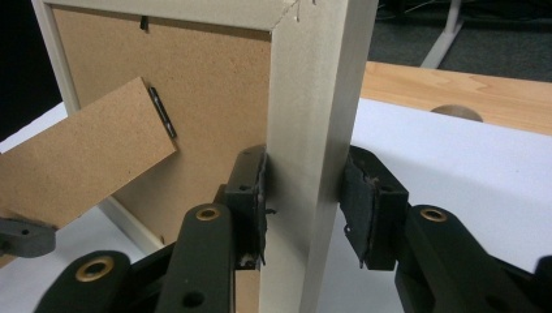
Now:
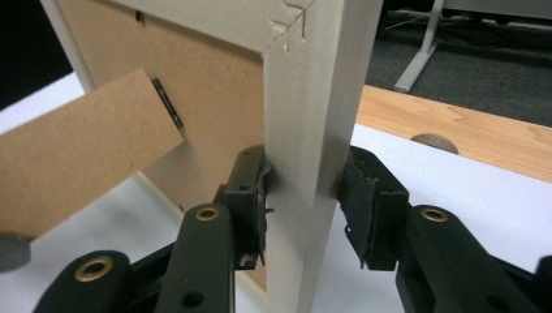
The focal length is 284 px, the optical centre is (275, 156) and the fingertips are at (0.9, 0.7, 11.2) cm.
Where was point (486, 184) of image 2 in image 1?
[513, 150]
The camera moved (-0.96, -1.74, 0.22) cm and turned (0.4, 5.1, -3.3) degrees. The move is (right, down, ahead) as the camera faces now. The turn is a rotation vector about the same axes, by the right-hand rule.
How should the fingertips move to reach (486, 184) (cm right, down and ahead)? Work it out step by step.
In image 1: (513, 150)
Lens distortion: small
Corrected for the turn = (513, 150) rotated by (-0.4, -5.1, 3.3) degrees = (473, 164)
Shift in y = 164 - 184 = -20 px
Pixels from centre = 164 - 156 = 8 px
Depth = (focal length × move down - pixels from centre × move ahead) / shift = (284 × (-1.74) - 8 × 0.22) / (-20) = (-494.16 - 1.76) / (-20) = -495.92 / (-20) = 24.8 cm
Right of the camera ≈ 18.6 cm
Down from the camera ≈ 2.5 cm
Offset = (right, down, depth) - fingertips = (18.6, 2.5, 24.8) - (0.9, 0.7, 11.2) = (17.7, 1.8, 13.6) cm
Between the fingers? no
